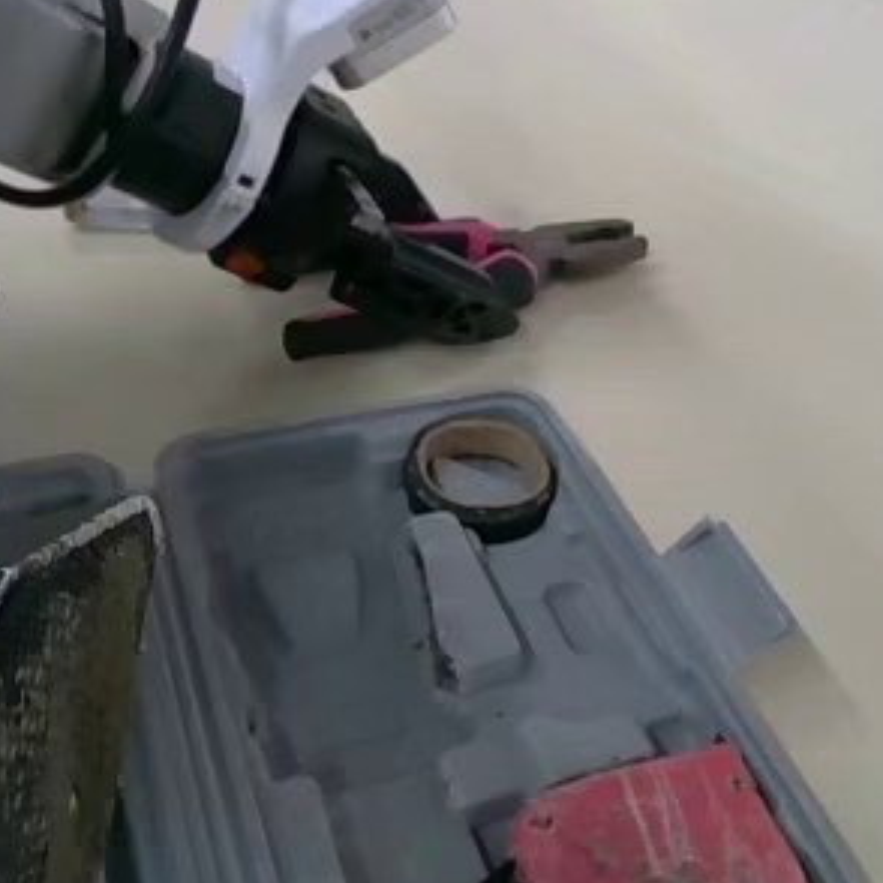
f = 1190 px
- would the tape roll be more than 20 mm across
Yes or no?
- yes
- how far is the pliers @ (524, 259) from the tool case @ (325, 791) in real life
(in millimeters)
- 238 mm
